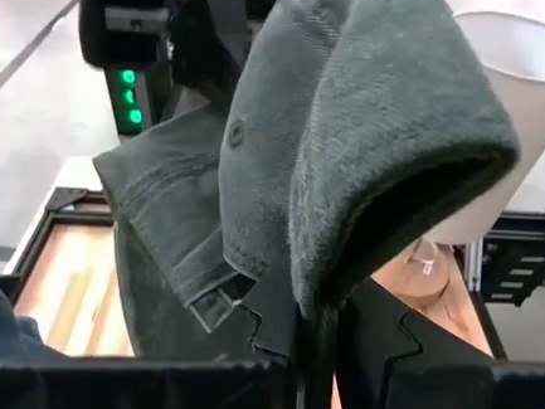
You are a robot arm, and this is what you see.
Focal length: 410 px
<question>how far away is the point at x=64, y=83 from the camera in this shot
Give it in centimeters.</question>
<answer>The point at x=64, y=83 sits about 264.4cm away.</answer>
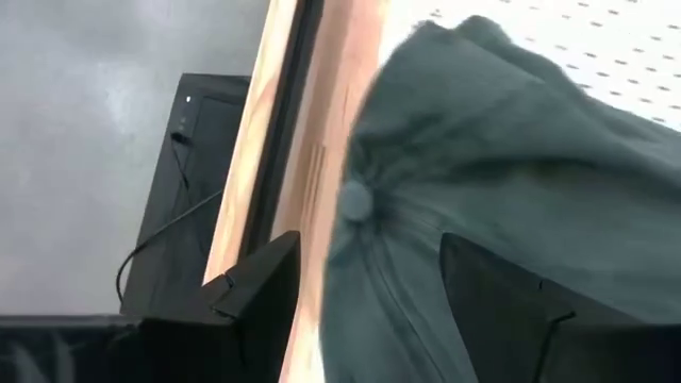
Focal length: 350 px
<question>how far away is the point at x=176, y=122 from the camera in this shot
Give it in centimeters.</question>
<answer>The point at x=176, y=122 sits about 60.5cm away.</answer>
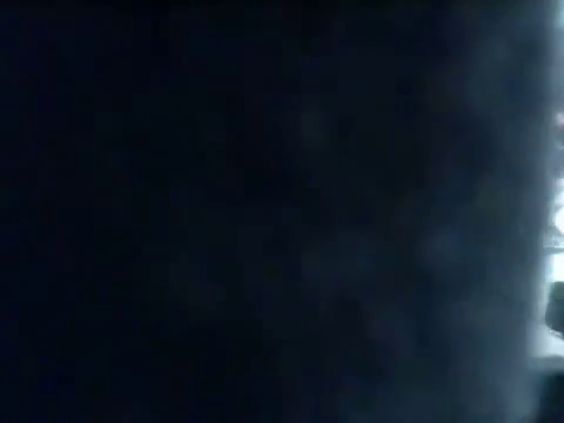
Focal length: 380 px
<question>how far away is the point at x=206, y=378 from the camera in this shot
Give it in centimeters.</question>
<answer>The point at x=206, y=378 sits about 3.4cm away.</answer>
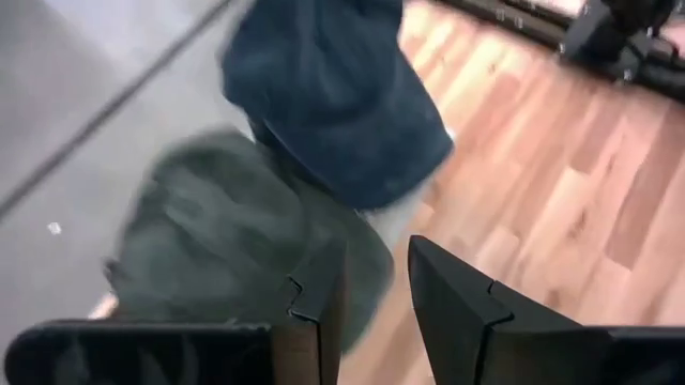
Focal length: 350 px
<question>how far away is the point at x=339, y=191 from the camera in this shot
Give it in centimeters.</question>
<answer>The point at x=339, y=191 sits about 34.3cm away.</answer>
